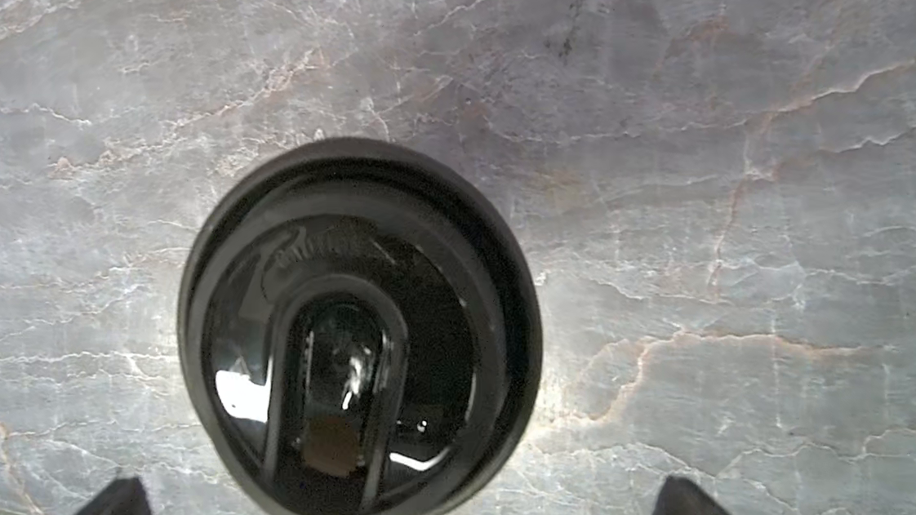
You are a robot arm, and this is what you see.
Input: For a two-finger grasp, how wide is the black lid at <361, 348>? (Unit: cm) Format: JSON
Output: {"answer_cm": 7.7}
